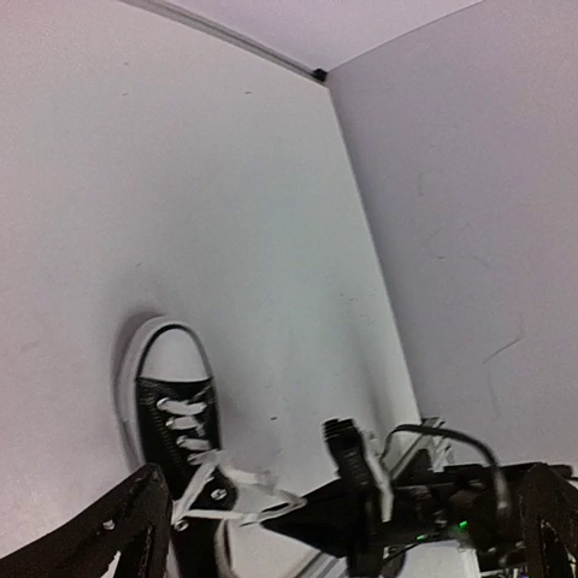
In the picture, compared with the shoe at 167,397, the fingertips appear lower.
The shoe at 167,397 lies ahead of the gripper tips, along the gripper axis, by 6.2 inches.
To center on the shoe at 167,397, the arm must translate left.
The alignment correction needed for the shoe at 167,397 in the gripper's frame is 5.5 inches left and 4.6 inches down.
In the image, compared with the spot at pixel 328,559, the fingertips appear higher.
